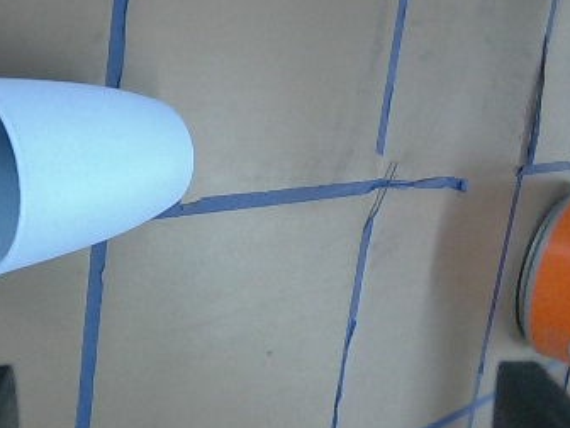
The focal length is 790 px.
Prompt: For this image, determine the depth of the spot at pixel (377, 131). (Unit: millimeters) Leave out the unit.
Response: 570

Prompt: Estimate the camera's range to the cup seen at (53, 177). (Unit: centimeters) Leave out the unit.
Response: 28

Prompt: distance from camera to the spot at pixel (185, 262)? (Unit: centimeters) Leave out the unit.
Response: 46

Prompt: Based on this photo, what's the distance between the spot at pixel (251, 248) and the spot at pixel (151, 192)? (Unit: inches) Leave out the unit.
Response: 7

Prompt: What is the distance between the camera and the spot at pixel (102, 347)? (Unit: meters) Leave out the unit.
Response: 0.43

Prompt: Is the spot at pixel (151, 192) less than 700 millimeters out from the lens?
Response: yes

